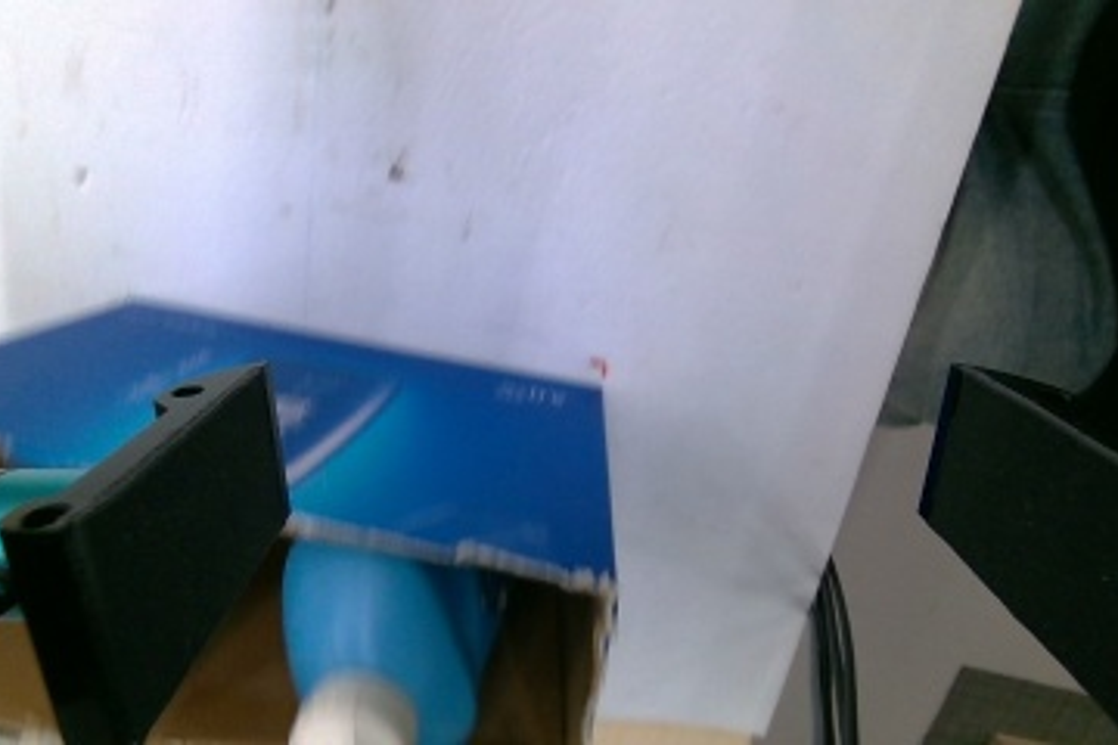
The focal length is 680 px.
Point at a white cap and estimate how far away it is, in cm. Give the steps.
Position in the image: (358, 712)
Opposite edges: (299, 709), (411, 709)
Apparent span = 411 - 299 = 112 px
Physical span ~ 3.0 cm
Depth = focal length * physical span / apparent span = 680 * 3.0 / 112 = 18.2 cm
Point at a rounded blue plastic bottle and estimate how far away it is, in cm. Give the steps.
Position in the image: (389, 619)
Opposite edges: (287, 644), (492, 644)
Apparent span = 492 - 287 = 205 px
Physical span ~ 6.3 cm
Depth = focal length * physical span / apparent span = 680 * 6.3 / 205 = 20.9 cm
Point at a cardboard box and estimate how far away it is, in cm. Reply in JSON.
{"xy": [445, 454], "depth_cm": 24.7}
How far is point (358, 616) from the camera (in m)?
0.193
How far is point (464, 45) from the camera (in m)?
0.298
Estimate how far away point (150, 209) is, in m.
0.326
